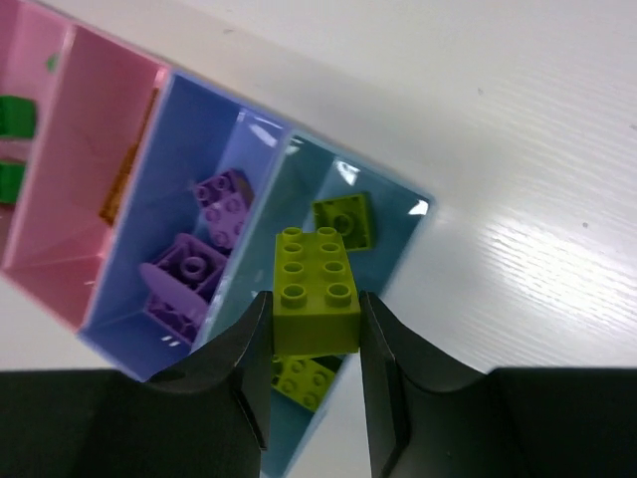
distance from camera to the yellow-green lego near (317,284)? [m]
0.149 m
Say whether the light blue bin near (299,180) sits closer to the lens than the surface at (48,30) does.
yes
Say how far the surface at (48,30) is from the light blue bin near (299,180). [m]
0.269 m
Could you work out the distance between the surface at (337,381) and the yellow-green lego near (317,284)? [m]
0.064 m
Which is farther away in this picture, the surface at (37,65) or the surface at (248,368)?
the surface at (37,65)
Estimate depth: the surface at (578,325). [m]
0.214 m
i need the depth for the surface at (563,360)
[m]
0.218 m
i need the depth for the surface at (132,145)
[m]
0.285 m
